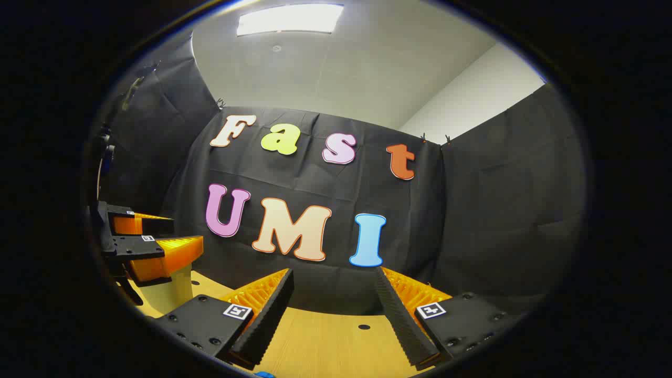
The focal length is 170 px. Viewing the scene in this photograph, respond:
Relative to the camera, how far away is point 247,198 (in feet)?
2.696

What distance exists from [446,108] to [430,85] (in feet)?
2.558

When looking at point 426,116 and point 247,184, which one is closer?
point 247,184

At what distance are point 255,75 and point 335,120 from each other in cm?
245.2

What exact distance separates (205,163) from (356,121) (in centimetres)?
114.6

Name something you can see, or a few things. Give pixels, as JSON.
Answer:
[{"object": "pale bin", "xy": [176, 289]}, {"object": "table", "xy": [325, 346]}]

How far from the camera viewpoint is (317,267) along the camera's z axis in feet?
2.457

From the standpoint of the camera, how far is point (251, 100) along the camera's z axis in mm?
2672

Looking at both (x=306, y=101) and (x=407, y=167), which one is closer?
(x=407, y=167)

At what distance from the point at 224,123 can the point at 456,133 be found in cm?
210.4

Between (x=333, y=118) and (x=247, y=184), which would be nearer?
(x=247, y=184)

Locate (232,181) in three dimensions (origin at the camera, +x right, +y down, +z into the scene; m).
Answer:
(-0.620, -0.074, 0.853)

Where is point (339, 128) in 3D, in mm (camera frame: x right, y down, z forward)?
(21, -511, 1092)

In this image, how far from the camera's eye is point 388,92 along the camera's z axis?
2226mm

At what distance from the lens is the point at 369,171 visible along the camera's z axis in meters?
0.980

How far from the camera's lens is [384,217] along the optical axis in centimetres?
88.0

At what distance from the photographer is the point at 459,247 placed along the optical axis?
2.254 ft

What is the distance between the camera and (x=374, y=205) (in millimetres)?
901
